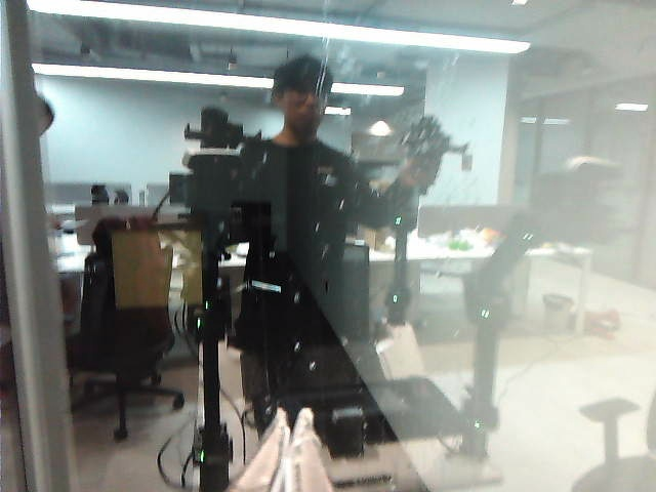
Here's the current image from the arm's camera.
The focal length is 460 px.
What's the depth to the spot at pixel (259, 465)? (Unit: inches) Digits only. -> 3.1
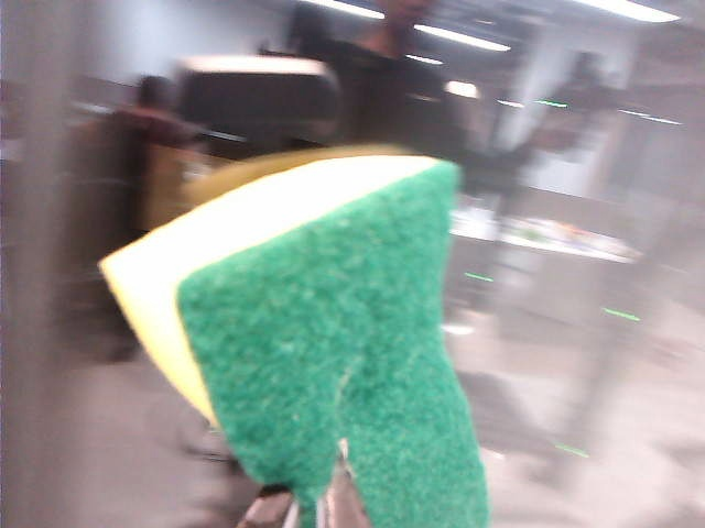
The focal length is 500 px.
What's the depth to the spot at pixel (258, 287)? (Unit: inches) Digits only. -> 3.0
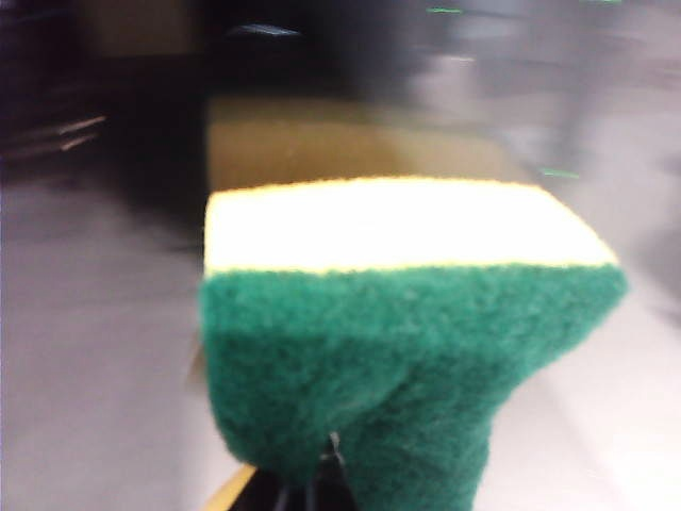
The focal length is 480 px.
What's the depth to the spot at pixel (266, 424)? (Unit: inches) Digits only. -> 3.1
